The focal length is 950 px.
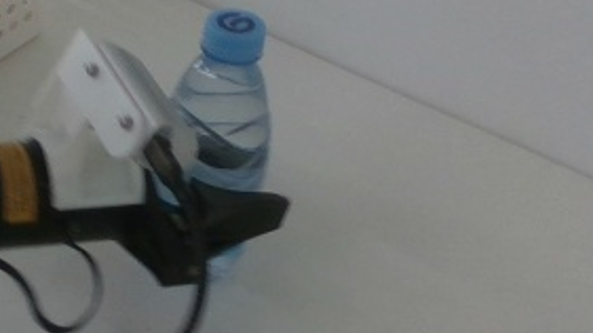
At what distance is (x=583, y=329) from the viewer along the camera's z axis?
0.60 metres

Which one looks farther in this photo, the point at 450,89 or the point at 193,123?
the point at 450,89

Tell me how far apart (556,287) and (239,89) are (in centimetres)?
26.1

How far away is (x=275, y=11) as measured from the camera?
0.78 metres

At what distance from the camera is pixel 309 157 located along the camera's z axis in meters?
0.69

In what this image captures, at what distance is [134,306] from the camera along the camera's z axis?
56.6 cm

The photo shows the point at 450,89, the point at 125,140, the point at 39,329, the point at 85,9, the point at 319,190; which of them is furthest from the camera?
the point at 85,9

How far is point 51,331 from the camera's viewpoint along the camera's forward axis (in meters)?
0.54

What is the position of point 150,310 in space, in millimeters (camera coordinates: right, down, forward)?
(-87, 87, 565)

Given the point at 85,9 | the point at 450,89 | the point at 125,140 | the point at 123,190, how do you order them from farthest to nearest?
the point at 85,9 > the point at 450,89 > the point at 123,190 > the point at 125,140

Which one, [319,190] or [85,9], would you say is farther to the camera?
[85,9]

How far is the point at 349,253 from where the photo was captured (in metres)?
0.63

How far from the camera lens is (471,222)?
2.159 feet

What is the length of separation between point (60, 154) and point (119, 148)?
1.52 inches

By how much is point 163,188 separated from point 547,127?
0.32 meters

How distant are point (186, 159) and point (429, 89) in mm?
315

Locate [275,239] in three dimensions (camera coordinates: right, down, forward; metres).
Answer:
(-0.014, 0.048, 0.629)

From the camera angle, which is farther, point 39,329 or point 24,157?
point 39,329

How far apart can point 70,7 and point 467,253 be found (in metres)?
0.37

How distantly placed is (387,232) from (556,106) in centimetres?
14.7

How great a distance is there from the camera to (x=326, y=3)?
740 mm

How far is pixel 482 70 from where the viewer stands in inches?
27.60

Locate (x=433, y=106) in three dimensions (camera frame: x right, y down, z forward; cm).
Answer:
(10.1, -4.5, 74.3)
